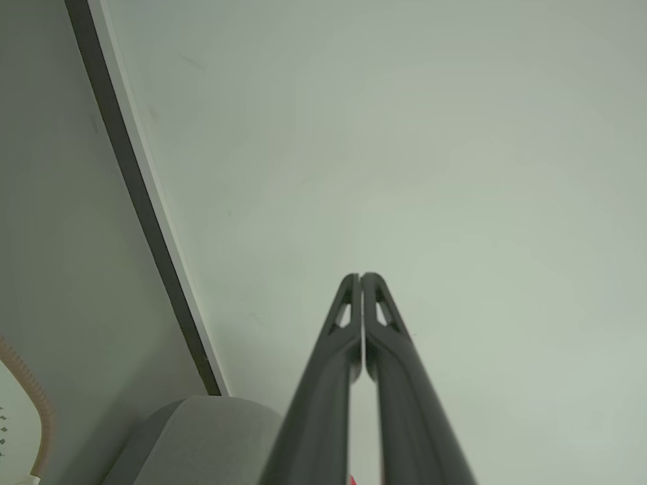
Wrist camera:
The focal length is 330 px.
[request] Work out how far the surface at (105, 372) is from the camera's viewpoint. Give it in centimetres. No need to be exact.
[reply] approx. 63 cm
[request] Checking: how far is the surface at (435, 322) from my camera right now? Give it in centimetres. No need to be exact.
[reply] approx. 76 cm
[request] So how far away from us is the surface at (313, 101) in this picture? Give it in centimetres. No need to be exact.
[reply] approx. 58 cm
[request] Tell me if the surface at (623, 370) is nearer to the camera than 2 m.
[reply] yes
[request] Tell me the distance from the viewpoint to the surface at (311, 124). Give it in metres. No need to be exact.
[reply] approx. 0.60 m
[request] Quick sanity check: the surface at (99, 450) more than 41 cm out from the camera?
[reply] yes
